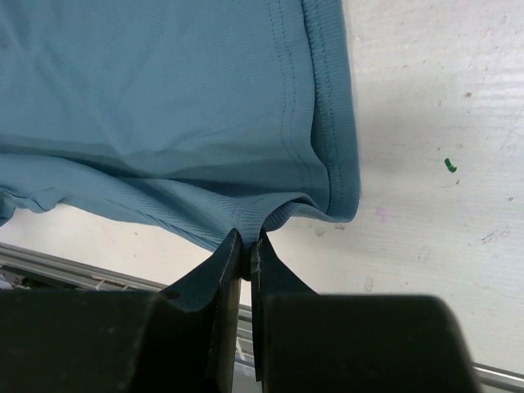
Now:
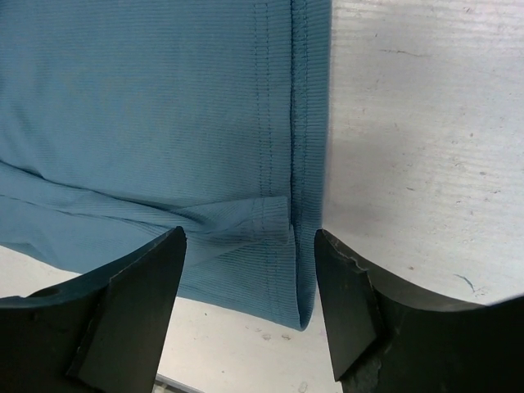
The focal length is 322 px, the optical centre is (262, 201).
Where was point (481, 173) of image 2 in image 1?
out of view
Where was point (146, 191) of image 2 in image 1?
[172, 95]
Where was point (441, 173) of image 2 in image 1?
out of view
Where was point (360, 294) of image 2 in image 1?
on the gripper
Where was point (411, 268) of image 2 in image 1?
[468, 95]
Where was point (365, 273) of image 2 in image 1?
on the gripper
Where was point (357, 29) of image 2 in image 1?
out of view
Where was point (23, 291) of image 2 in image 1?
[99, 239]
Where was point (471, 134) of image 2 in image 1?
out of view
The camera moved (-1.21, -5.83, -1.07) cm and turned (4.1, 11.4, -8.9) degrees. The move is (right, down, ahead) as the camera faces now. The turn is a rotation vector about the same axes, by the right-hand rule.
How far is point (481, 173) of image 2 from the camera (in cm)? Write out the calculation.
Match in image 1: out of view, so can't triangulate
Depth ≈ 13.6 cm
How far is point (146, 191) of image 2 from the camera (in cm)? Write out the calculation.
Match in image 1: (172, 95)
Lens distortion: small
Without the rotation = (172, 95) rotated by (-4.1, -11.4, 8.9) degrees = (118, 95)
Shift in y = 95 − 191 = -96 px
Pixels from centre = 95 − 201 = -106 px
Depth = (focal length × move down − pixels from centre × move ahead) / shift = (322 × (-5.83) − (-106) × (-1.07)) / (-96) = (-1877.26 − 113.42) / (-96) = -1990.68 / (-96) = 20.7 cm
